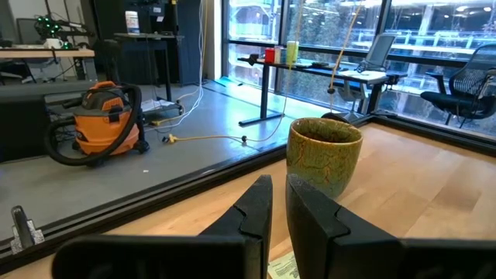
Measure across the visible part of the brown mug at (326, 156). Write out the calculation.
Actual span ≈ 9.5 cm
Opposite edges: (286, 145), (355, 165)
Span in the image = √((355 - 286)² + (165 - 145)²) = 72 px
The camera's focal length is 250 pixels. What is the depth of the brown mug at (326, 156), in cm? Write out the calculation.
Distance = focal length × actual span / span in the image = 250 × 9.5 / 72 = 33.0 cm
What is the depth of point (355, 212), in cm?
36.9
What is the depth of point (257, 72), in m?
4.93
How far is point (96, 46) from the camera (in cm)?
324.9
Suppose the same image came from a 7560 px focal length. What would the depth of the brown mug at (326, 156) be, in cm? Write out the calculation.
Distance = focal length × actual span / span in the image = 7560 × 9.5 / 72 = 997.5 cm
